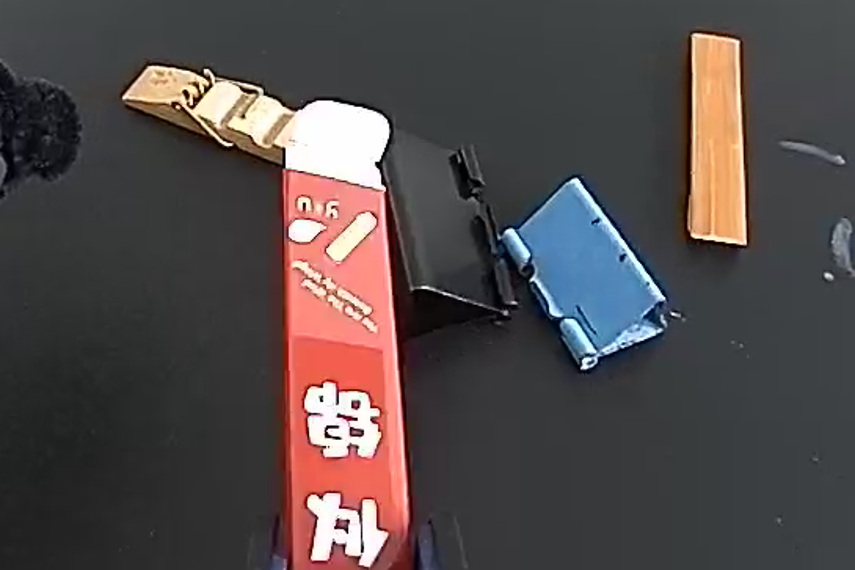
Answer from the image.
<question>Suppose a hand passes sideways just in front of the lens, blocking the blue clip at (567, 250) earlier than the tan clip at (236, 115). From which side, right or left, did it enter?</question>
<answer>right</answer>
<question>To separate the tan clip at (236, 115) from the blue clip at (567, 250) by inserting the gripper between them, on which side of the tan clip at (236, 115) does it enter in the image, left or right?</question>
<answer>right</answer>
